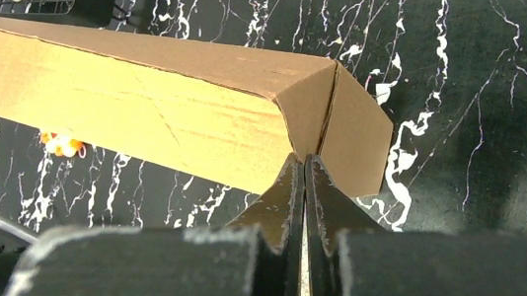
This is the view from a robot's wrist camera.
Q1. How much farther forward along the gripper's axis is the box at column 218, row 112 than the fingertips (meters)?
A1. 0.032 meters

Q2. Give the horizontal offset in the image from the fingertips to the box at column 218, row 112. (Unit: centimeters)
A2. Left 3.9 centimeters

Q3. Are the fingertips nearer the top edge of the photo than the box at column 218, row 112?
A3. No

